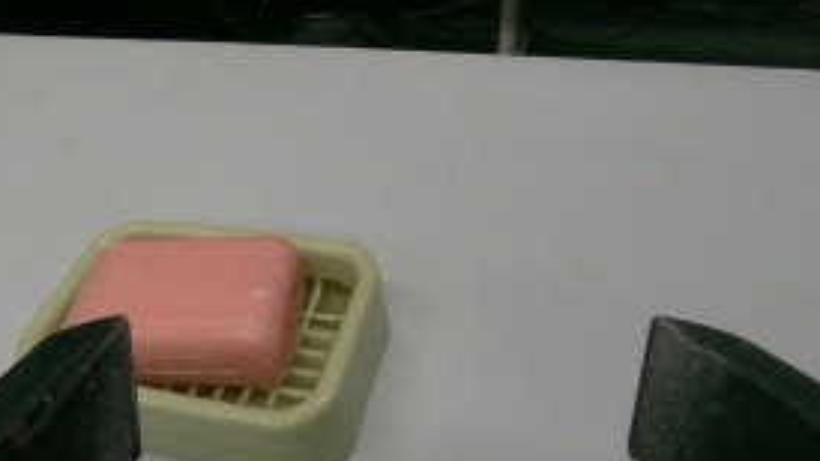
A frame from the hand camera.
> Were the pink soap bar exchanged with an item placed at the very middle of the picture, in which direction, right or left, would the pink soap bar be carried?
right
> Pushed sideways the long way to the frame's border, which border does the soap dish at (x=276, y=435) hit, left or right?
right
